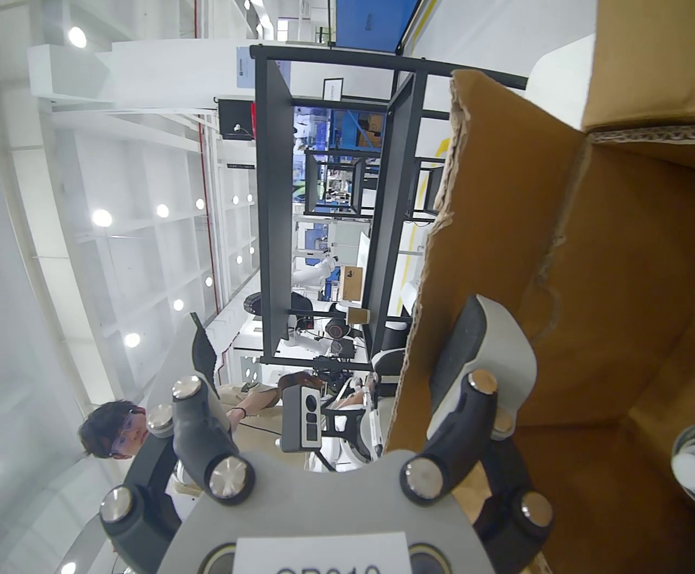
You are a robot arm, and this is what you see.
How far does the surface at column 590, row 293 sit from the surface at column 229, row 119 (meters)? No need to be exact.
around 3.96 meters
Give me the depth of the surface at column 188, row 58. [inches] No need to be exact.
around 110 inches
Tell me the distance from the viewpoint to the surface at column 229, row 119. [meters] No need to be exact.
around 3.16 meters
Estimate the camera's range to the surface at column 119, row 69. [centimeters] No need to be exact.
around 291 centimeters
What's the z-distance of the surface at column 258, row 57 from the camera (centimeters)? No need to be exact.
around 48 centimeters
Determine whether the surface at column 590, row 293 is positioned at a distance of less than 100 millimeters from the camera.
no
